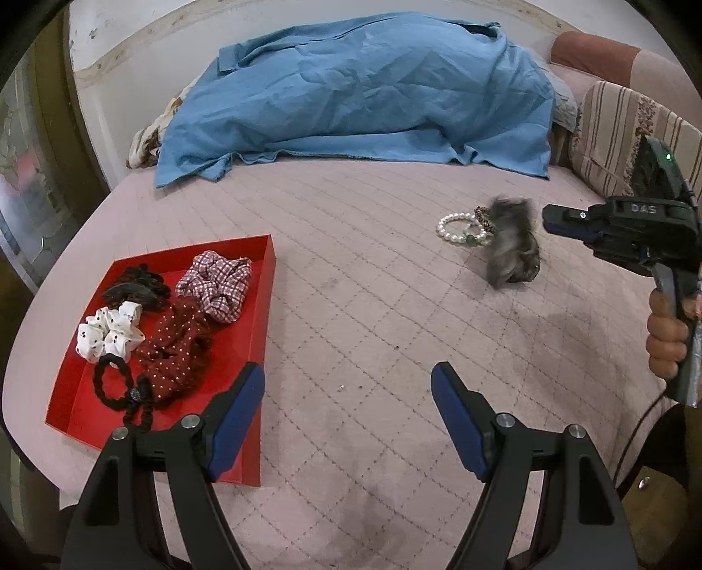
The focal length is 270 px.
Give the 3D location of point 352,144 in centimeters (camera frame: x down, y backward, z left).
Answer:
(-30.8, -49.6, -0.7)

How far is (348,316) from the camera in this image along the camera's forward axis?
0.241 meters

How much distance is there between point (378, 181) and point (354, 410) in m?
0.359

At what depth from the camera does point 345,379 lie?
199 mm

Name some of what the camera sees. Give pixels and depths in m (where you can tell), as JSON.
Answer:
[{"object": "red tray", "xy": [74, 412]}, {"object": "pearl bracelet", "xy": [456, 229]}, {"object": "leopard hair tie", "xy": [482, 217]}, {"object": "blue cloth", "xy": [359, 96], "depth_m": 0.440}, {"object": "checked scrunchie", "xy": [216, 280], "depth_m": 0.236}, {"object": "blurred grey scrunchie", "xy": [512, 248], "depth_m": 0.235}]

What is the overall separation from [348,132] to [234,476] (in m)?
0.594

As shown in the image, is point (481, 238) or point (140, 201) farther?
point (140, 201)

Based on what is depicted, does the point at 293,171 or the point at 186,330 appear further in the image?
the point at 293,171

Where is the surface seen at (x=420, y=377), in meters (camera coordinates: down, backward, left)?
(0.065, -0.197, -0.056)

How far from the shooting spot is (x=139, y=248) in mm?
329

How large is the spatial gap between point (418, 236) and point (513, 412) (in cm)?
22.5

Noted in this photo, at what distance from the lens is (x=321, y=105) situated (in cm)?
45.0

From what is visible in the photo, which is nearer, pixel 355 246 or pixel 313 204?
pixel 355 246

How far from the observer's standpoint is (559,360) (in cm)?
19.4

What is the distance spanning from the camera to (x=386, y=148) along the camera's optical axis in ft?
1.625

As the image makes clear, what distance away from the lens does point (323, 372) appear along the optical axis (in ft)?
0.669

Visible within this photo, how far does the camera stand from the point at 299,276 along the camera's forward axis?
0.907 feet

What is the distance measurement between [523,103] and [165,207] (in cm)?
82.6
